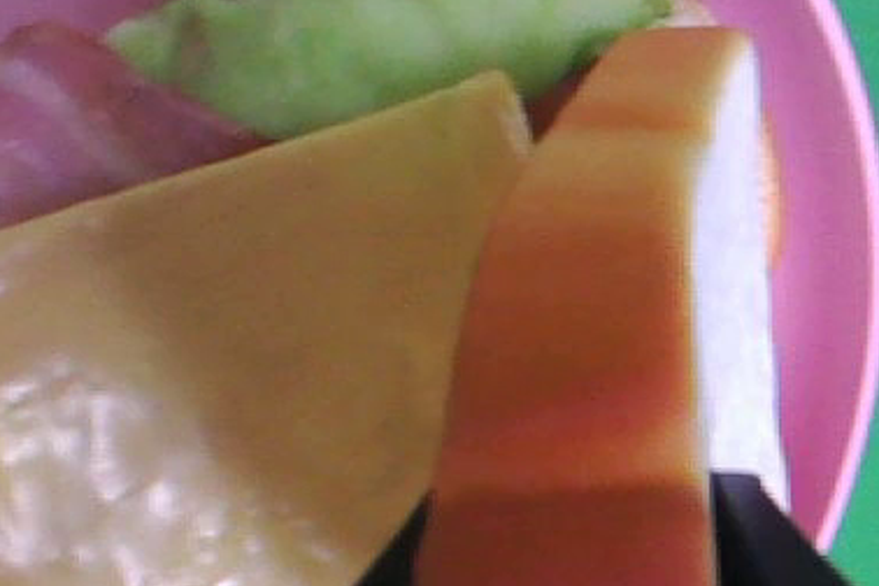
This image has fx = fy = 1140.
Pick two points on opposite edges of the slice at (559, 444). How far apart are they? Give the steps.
True span: about 1.9 cm
Edges: (448, 437), (706, 454)
Span in pixels = sqrt((706 - 448)^2 + (454 - 437)^2) = 259 px
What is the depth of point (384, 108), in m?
0.16
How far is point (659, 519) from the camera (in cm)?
7.8
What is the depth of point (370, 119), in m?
0.15
